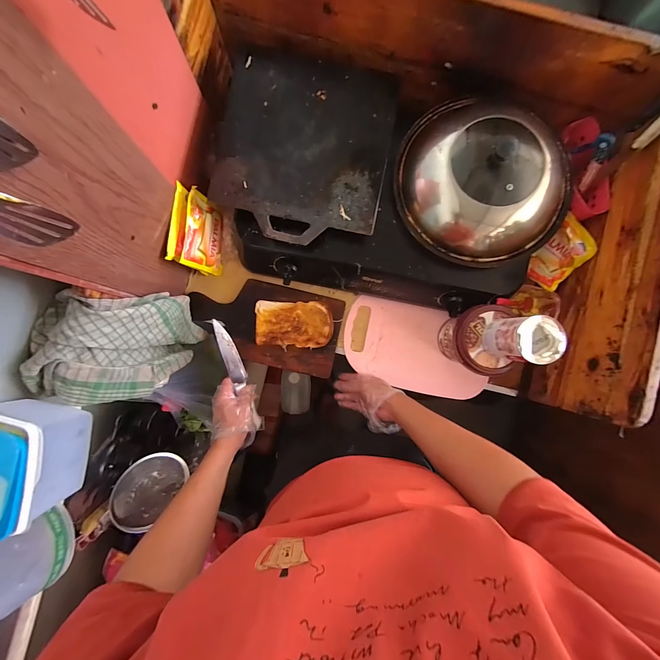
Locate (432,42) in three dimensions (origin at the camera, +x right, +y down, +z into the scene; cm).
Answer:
(17.6, -49.3, 50.7)

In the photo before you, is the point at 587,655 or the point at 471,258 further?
the point at 471,258

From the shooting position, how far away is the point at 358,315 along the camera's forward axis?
668 millimetres

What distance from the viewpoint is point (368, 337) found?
669 millimetres

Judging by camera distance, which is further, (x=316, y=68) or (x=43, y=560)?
(x=316, y=68)

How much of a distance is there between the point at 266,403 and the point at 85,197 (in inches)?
37.70

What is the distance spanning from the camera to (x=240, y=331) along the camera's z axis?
2.076 feet

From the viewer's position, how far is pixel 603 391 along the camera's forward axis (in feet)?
1.569

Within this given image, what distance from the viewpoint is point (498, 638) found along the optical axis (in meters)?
0.165

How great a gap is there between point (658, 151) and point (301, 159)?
595mm

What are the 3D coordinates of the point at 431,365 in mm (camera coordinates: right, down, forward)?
(237, 82, 690)

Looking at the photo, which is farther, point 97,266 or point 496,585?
point 97,266

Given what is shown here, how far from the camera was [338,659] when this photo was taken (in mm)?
175

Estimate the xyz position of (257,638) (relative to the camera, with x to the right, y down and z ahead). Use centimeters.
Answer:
(-4.5, 19.1, 18.2)

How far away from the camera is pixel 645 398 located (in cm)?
41.9

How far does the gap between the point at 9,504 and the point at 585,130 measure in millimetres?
1086

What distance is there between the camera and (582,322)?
552 mm

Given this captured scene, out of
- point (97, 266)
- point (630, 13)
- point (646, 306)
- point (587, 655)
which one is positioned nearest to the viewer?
point (587, 655)

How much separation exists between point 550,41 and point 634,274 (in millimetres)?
394

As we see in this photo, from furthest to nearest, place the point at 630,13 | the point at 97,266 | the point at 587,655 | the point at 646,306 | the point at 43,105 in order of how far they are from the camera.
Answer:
the point at 630,13
the point at 646,306
the point at 97,266
the point at 43,105
the point at 587,655

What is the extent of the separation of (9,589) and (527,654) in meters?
0.577

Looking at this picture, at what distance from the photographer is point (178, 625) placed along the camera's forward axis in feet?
0.664

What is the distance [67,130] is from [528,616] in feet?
1.840
